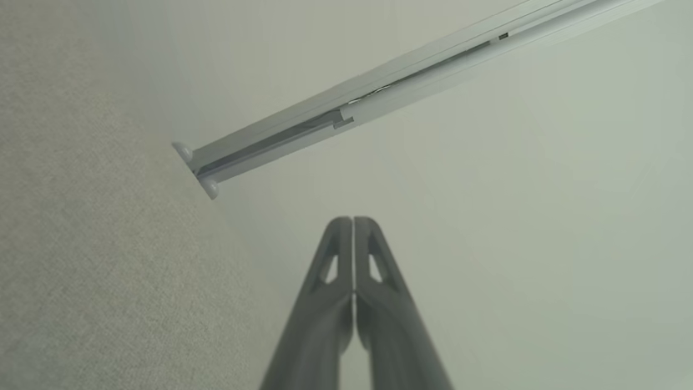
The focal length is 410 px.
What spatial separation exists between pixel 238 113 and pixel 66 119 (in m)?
0.401

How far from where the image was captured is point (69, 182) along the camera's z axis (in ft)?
0.717

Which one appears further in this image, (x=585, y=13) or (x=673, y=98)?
(x=673, y=98)

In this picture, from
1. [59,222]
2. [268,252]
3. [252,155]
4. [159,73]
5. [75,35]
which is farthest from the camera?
[268,252]

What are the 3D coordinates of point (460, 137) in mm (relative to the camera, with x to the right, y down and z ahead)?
(182, -91, 647)

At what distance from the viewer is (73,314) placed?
7.57 inches

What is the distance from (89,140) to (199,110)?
392 millimetres

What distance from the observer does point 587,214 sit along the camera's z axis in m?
0.705

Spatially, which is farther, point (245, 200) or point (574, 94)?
point (245, 200)

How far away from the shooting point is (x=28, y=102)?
0.211 m

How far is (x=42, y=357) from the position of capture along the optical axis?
6.77 inches

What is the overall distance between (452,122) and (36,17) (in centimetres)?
53.1

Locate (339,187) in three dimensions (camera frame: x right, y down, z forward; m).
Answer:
(-0.012, -0.012, 0.694)

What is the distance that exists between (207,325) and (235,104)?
407 mm

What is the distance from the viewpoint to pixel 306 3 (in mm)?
542

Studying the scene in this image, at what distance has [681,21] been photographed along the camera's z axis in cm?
55.2

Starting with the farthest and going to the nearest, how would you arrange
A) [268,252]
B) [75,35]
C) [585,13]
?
[268,252]
[585,13]
[75,35]

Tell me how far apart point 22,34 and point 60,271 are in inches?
5.43

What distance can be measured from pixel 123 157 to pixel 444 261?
1.998 feet

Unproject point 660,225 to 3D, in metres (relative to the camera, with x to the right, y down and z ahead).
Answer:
(0.562, 0.057, 0.714)

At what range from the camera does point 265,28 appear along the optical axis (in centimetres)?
55.8

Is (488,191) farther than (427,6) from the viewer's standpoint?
Yes

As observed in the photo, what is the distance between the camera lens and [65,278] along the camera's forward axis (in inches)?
7.67
